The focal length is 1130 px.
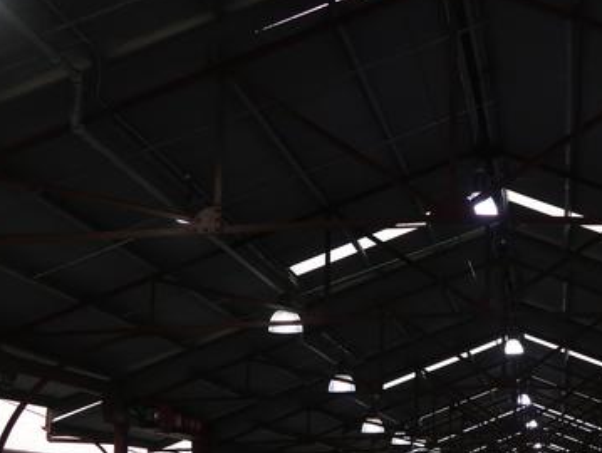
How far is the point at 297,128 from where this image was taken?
60.9ft

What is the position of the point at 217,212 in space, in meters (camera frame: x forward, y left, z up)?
(14.87, 1.09, 0.18)

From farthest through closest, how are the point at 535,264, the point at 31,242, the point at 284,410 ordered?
the point at 284,410, the point at 535,264, the point at 31,242

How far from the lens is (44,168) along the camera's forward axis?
1722 cm

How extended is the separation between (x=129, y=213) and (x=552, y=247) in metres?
11.2

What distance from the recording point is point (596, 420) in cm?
4666

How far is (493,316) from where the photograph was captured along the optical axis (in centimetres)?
2276

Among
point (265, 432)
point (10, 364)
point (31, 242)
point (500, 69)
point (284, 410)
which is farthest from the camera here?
point (265, 432)

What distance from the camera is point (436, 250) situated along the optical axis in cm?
2663

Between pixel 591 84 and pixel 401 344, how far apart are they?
51.8 feet

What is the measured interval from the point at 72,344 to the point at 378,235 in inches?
281

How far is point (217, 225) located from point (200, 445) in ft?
67.0

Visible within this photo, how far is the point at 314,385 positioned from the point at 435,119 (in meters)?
15.6

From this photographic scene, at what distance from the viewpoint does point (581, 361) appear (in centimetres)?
3857

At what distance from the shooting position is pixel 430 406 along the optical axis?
148 feet

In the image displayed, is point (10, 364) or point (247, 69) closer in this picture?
point (247, 69)

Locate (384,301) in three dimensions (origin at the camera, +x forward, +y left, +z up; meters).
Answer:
(28.08, -2.08, -1.85)

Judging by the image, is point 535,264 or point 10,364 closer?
point 10,364

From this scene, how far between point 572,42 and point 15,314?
39.5ft

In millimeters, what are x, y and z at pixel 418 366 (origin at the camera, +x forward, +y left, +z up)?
(34134, -3557, -4244)

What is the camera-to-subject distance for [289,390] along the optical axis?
32.7m

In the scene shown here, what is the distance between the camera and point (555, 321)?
29.4 meters

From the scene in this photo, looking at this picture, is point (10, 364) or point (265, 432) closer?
point (10, 364)
